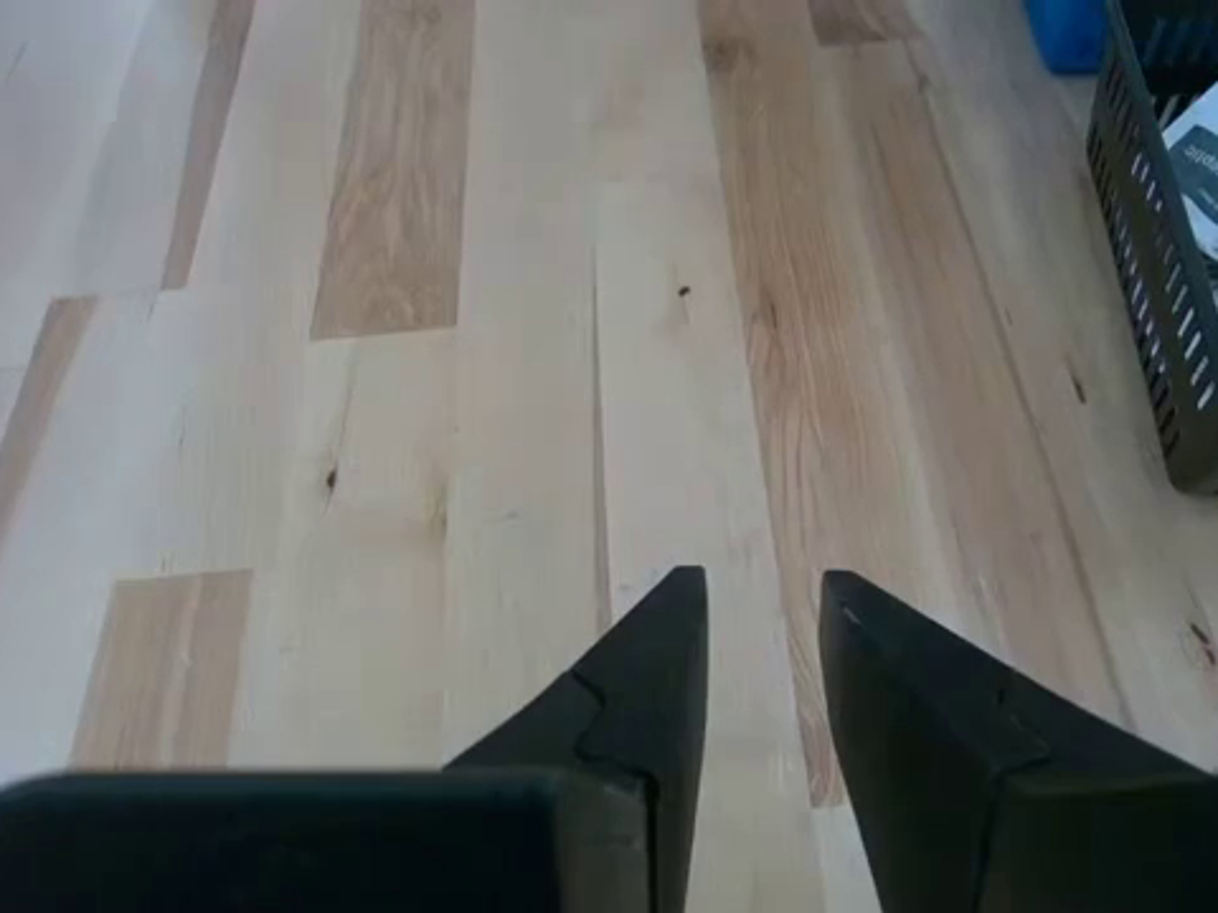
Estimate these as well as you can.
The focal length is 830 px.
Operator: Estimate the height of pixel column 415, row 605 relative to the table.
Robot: Approximately 0.0 centimetres.
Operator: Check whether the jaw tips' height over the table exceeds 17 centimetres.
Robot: Nope.
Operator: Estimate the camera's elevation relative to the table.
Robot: Approximately 20.0 centimetres.
